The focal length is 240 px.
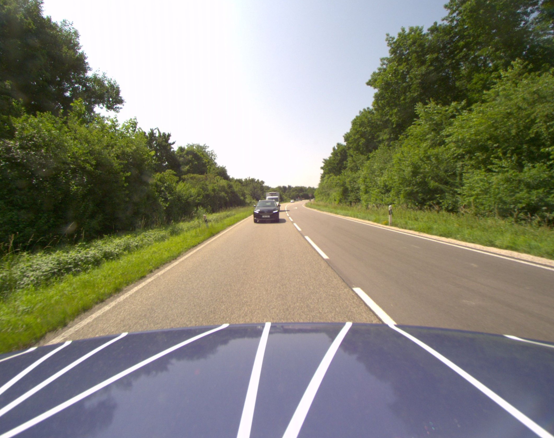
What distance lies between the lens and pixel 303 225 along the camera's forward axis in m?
15.5

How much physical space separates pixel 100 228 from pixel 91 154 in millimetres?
3471

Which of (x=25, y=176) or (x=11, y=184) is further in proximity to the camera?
(x=25, y=176)

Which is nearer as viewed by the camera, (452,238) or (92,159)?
(452,238)

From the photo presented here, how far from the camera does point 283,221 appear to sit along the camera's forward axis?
1935cm

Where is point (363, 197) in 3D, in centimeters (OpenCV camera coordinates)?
(1085, -278, 3053)

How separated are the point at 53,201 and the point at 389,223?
14.8 m

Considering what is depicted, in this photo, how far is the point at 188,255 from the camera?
7.87 meters

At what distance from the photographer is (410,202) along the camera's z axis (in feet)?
58.6

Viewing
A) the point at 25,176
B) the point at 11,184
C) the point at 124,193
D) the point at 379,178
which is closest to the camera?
the point at 11,184

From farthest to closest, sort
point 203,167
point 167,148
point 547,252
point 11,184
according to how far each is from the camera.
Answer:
point 203,167 → point 167,148 → point 11,184 → point 547,252

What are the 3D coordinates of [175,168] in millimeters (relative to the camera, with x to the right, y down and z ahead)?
(-14535, -7100, 32935)

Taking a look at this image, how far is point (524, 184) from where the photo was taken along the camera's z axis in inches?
381

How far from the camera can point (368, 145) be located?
150 feet

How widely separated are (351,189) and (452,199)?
19.5 meters

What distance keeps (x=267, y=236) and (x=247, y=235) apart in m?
1.26

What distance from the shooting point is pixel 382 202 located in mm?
22399

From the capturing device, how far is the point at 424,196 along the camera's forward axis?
55.8 feet

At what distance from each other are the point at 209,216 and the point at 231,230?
378 inches

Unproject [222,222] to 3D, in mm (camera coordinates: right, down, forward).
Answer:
(-4153, 262, 17935)

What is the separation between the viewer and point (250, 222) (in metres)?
19.2

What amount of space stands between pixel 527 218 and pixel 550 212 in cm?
78
